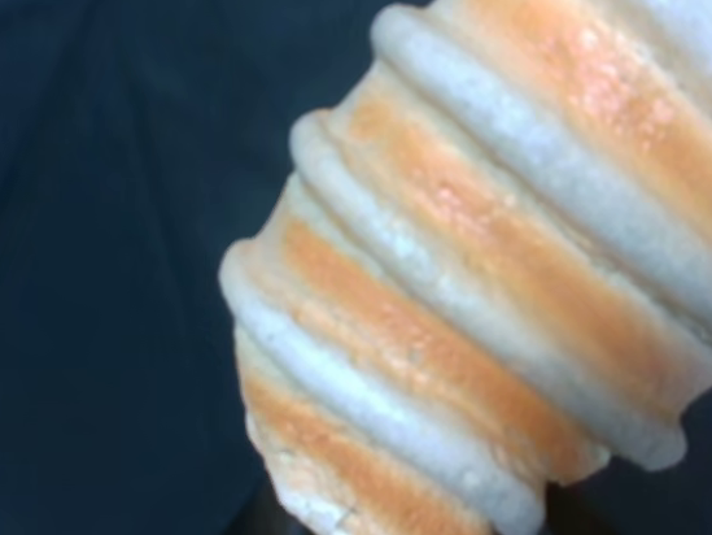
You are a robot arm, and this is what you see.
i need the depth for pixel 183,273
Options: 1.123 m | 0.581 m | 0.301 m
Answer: 0.301 m
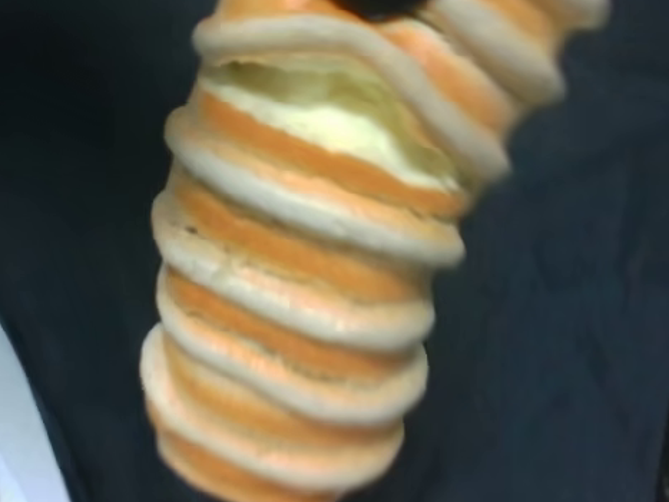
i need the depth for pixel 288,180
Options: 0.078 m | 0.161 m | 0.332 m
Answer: 0.161 m
